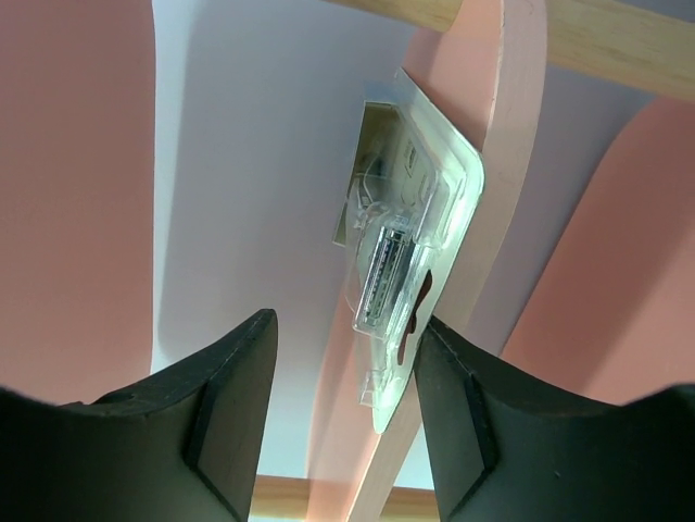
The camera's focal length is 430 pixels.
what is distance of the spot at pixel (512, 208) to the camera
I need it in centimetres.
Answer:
About 13.1 centimetres.
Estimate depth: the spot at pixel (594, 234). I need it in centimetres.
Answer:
About 30.9 centimetres.
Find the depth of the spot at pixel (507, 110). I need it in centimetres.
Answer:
About 12.5 centimetres.
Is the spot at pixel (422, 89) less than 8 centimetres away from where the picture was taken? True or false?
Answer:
False.
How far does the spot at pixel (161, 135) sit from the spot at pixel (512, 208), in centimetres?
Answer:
About 25.9 centimetres.
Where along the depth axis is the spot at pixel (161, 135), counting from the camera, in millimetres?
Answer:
About 302 millimetres.
